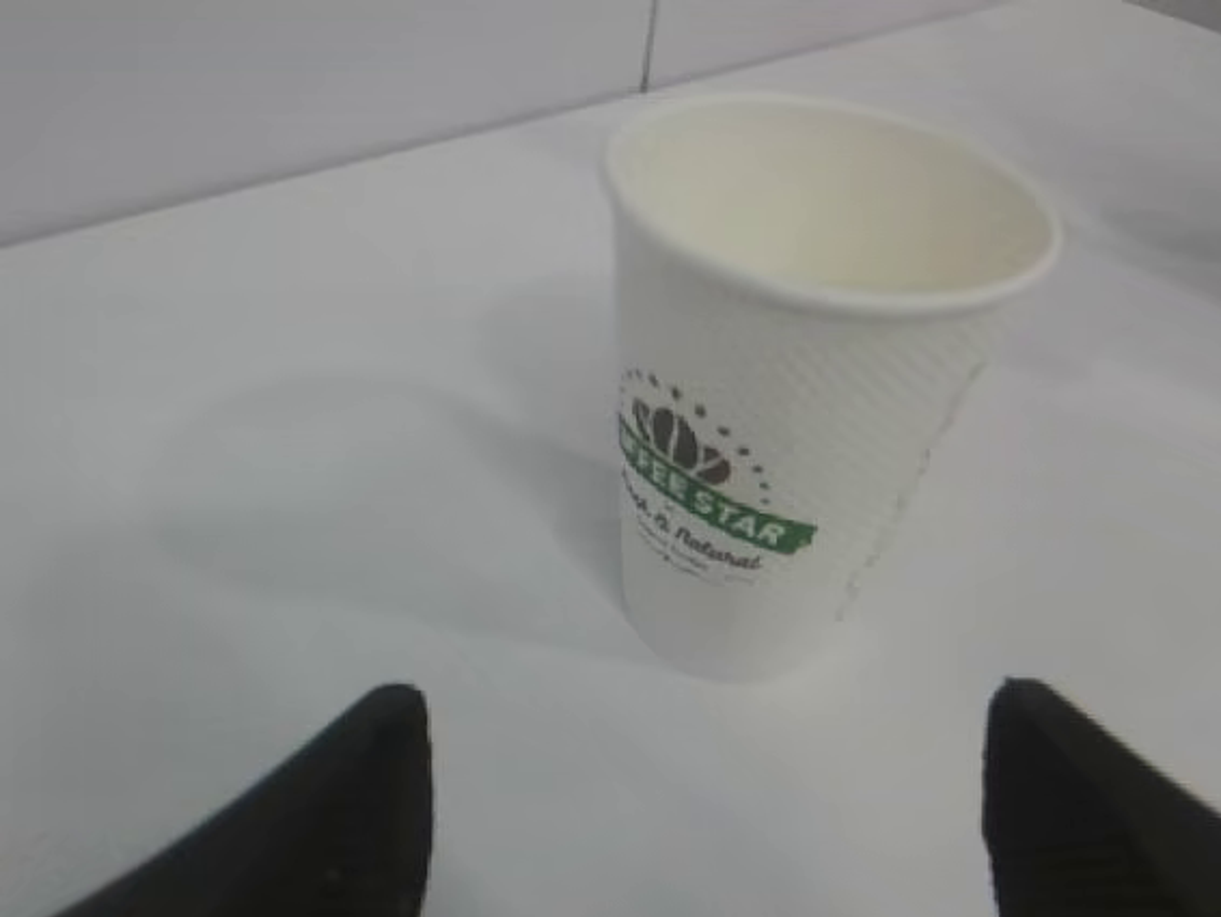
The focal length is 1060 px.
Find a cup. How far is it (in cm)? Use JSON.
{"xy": [801, 391], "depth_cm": 18.8}
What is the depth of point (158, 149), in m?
0.401
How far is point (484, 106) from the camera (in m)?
0.500
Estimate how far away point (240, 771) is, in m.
0.227
